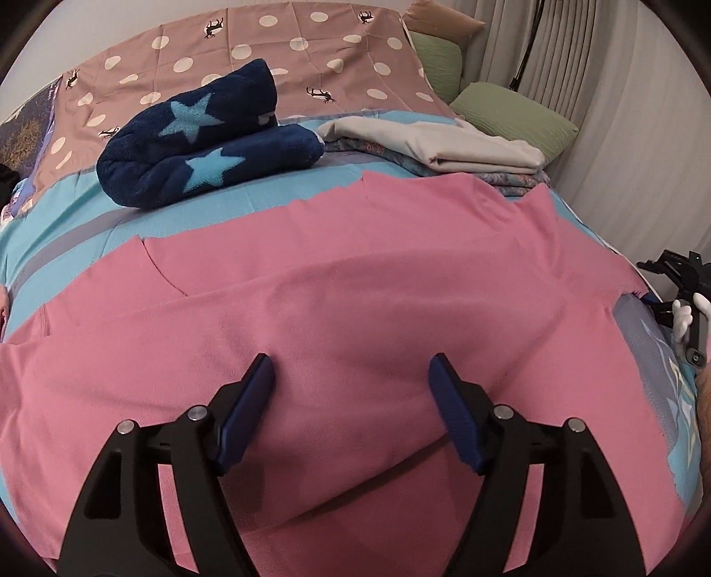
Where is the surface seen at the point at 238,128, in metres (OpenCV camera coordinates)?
(-0.111, -0.157, 0.217)

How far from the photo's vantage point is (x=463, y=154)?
21.8 cm

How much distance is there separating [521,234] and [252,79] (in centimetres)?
27.2

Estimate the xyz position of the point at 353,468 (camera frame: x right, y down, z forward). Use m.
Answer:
(0.001, 0.066, 0.085)

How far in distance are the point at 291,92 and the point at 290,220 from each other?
669 millimetres

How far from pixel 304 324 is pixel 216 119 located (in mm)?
209

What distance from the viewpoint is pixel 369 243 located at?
0.542ft

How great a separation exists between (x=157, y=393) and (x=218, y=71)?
922mm

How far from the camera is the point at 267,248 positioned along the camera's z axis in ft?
0.510

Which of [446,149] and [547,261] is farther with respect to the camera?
[446,149]

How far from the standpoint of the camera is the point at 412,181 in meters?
0.216

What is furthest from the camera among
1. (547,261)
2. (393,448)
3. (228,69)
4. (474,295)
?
(228,69)

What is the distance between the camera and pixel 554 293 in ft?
0.506

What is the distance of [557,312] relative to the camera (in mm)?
143

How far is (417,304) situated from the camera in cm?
13.9

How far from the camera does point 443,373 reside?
9.7 cm

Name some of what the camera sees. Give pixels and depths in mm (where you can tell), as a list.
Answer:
- dotted brown sheet (289, 49)
- pink T-shirt (356, 289): 141 mm
- rolled navy star blanket (200, 138): 198 mm
- light blue cover (67, 231)

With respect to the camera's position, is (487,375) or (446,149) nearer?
(487,375)
